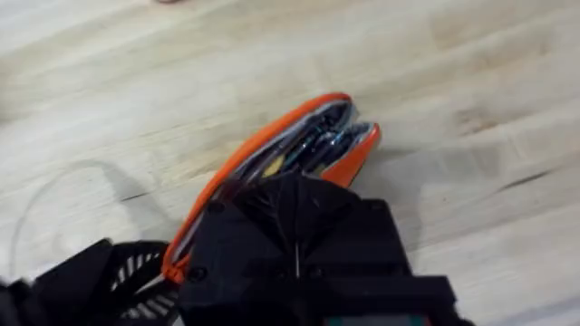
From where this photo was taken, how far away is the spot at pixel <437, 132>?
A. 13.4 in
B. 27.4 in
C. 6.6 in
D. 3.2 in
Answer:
A. 13.4 in
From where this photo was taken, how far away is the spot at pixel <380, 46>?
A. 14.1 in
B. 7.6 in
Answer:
A. 14.1 in
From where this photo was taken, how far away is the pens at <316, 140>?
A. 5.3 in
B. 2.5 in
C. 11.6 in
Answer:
C. 11.6 in
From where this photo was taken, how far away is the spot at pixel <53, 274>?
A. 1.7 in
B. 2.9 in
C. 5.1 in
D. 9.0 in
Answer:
D. 9.0 in
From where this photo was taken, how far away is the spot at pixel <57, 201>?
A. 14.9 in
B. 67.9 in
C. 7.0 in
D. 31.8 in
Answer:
A. 14.9 in
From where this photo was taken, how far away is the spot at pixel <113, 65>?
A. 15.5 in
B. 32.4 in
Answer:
A. 15.5 in
